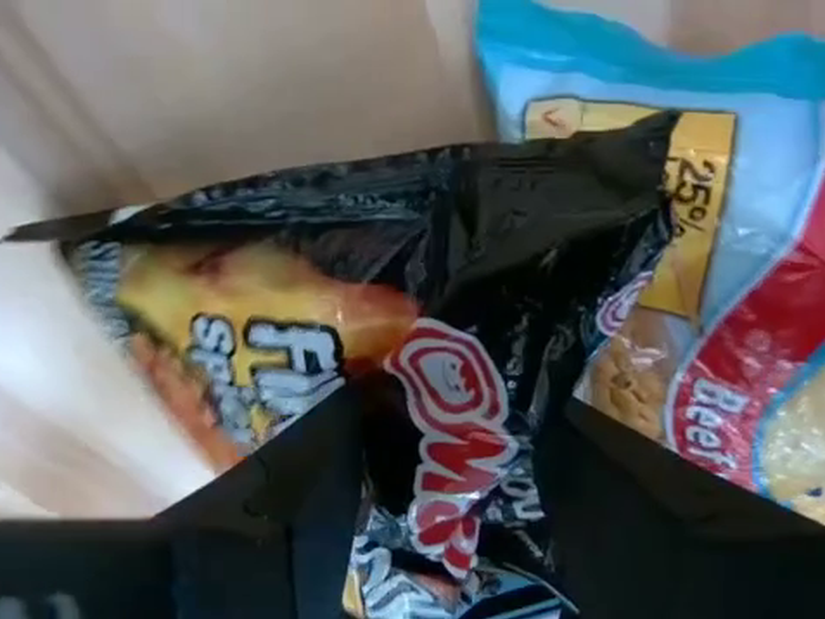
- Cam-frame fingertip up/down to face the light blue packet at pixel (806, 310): up
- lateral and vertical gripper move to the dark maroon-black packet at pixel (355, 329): left by 2 centimetres, up by 2 centimetres
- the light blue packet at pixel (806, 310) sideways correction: right by 6 centimetres
